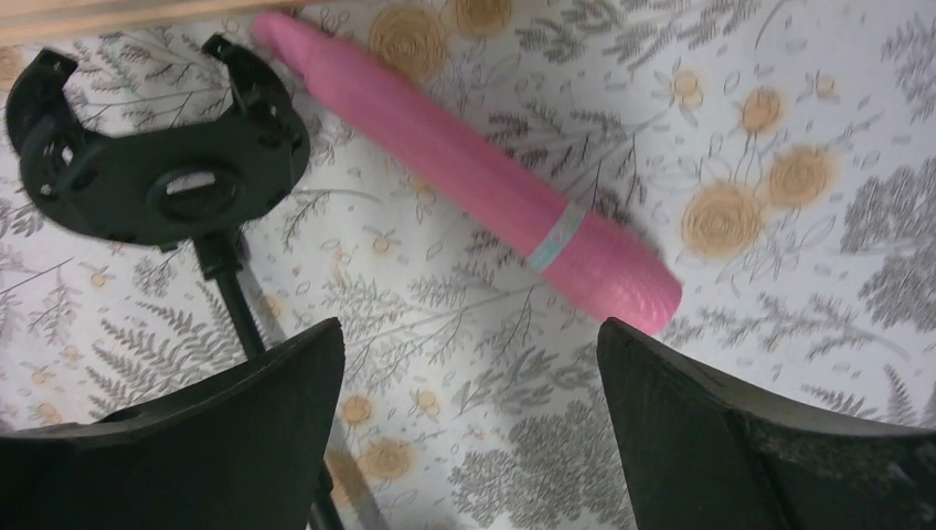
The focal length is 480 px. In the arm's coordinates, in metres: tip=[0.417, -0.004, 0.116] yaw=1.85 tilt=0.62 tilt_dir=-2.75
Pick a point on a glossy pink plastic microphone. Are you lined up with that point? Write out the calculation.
Glossy pink plastic microphone: at (589, 256)
Where the gripper would land if it went straight down: (488, 250)
Gap right in the image ≈ 0.047 m
Gap up in the image ≈ 0.006 m
Image right, in the arm's axes = (cos(yaw), sin(yaw)) = (cos(1.85), sin(1.85)) = (-0.276, 0.961)
Image up, in the arm's axes = (-sin(yaw), cos(yaw)) = (-0.961, -0.276)
Move = gap right × image right + gap up × image up = 0.047 × (-0.276, 0.961) + 0.006 × (-0.961, -0.276) = (-0.019, 0.044) m
Goal = tip + move = (0.417, -0.004) + (-0.019, 0.044) = (0.398, 0.040) m
Length of the move = √((-0.019)² + 0.044²) = 0.048 m
Lined up (within 0.02 m)? 0.048 ≥ 0.02, so no
